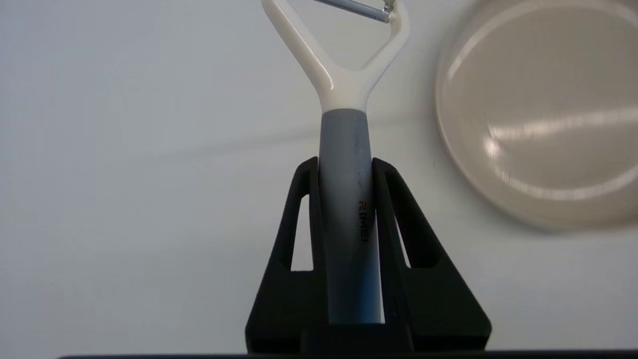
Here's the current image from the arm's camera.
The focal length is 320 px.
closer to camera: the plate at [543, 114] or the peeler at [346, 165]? peeler
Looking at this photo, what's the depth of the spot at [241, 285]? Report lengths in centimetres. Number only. 30.3
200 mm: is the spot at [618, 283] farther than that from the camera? Yes.
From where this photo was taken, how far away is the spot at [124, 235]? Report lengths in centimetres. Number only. 32.5
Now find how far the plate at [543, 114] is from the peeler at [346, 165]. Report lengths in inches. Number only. 9.5
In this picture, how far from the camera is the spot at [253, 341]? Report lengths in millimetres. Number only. 65
